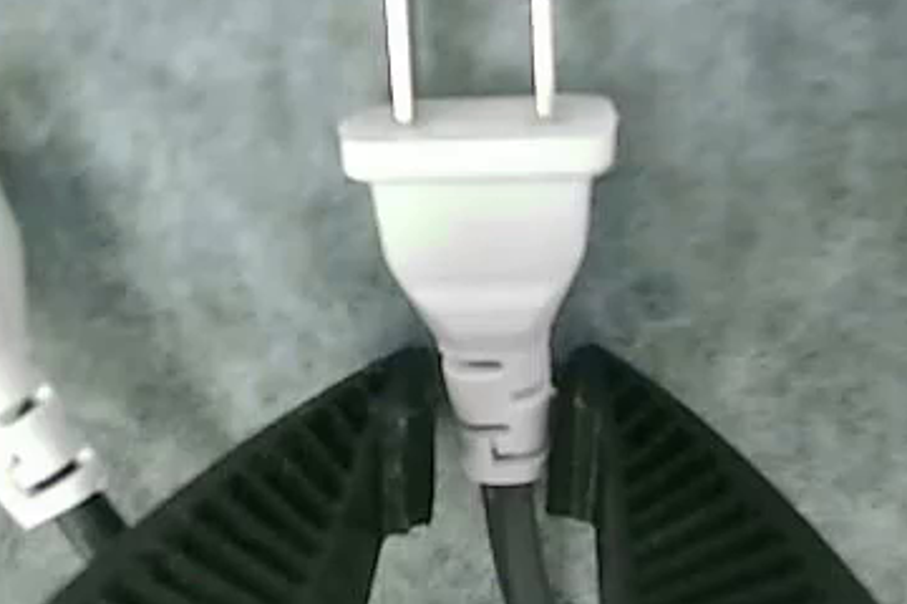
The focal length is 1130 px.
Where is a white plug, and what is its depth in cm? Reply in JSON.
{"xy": [479, 179], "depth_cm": 9.9}
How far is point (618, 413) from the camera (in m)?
0.11
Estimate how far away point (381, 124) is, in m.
0.10
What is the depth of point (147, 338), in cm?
11.8
